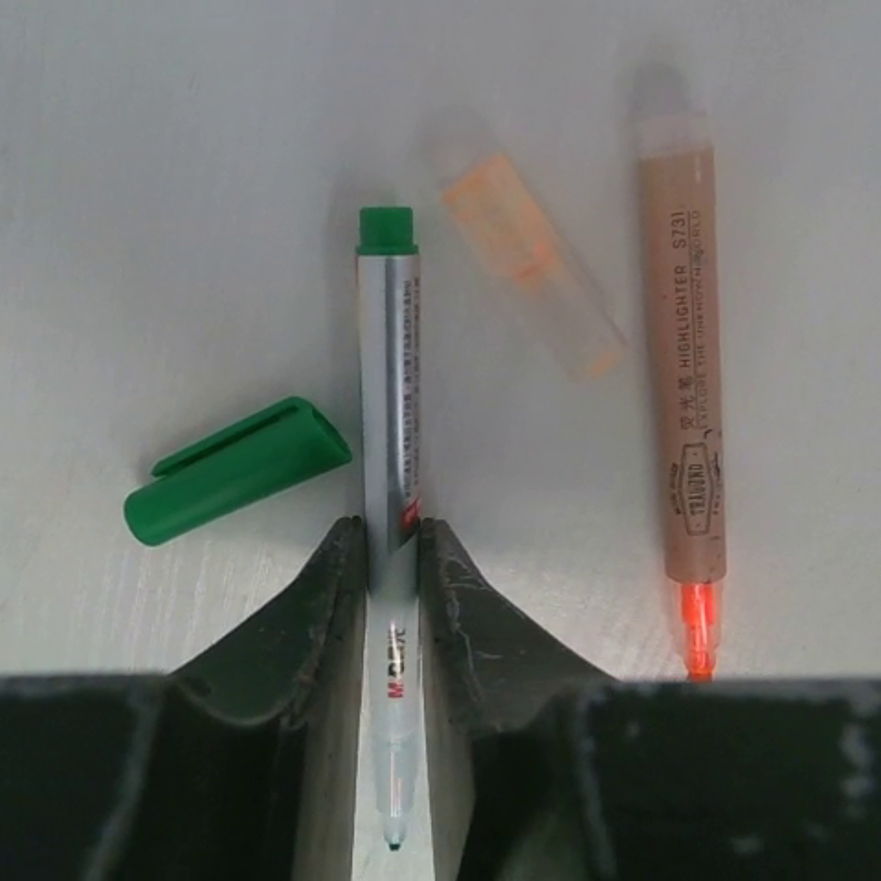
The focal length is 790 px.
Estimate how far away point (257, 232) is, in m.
0.136
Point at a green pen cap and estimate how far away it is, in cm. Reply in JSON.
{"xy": [279, 448], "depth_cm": 14.1}
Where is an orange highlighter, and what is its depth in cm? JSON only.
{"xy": [674, 129], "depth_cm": 12.9}
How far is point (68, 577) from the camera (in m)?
0.156
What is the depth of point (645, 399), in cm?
14.3
